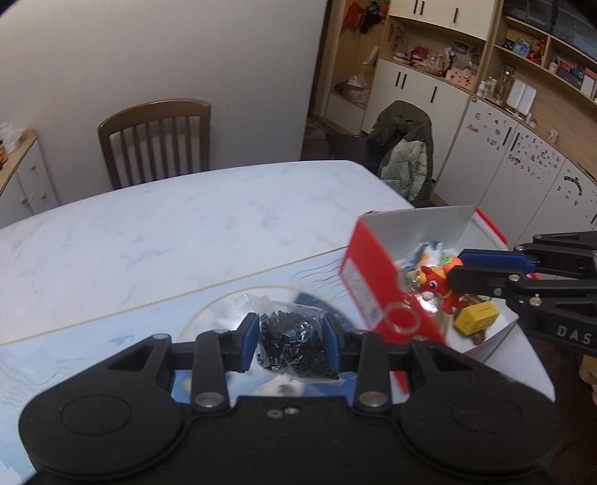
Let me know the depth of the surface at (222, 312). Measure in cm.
Roughly 34.7 cm

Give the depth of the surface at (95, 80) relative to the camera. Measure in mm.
Roughly 696 mm

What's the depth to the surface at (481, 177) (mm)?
Roughly 1610 mm

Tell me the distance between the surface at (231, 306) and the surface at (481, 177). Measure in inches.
Roughly 78.7 in

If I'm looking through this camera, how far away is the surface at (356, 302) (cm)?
Roughly 38.0 cm

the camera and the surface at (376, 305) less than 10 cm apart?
Nope

